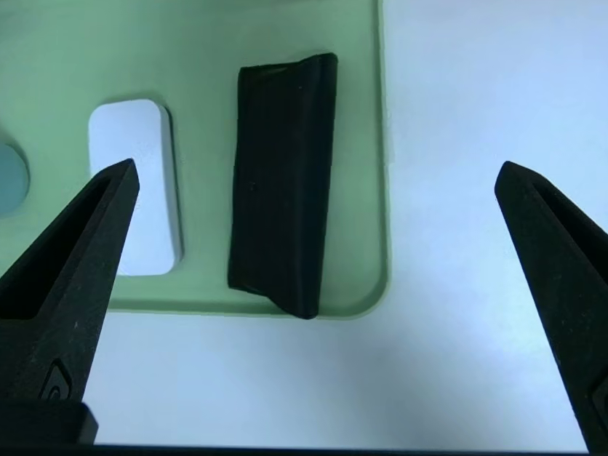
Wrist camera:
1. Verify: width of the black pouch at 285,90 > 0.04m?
yes
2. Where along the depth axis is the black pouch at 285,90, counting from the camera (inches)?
Its depth is about 12.1in.
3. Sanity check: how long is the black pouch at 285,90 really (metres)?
It's 0.160m long.
